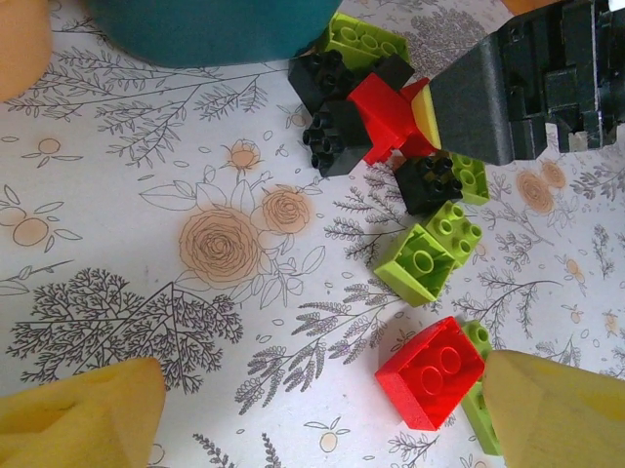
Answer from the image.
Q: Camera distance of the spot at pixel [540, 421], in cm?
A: 7.0 centimetres
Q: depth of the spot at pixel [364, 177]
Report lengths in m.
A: 0.240 metres
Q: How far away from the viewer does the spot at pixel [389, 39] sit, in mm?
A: 276 millimetres
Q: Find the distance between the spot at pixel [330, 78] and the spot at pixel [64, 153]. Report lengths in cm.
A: 14.9 centimetres
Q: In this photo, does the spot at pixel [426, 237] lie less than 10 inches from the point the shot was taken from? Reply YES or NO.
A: YES
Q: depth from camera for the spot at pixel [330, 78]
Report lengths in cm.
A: 23.1 centimetres
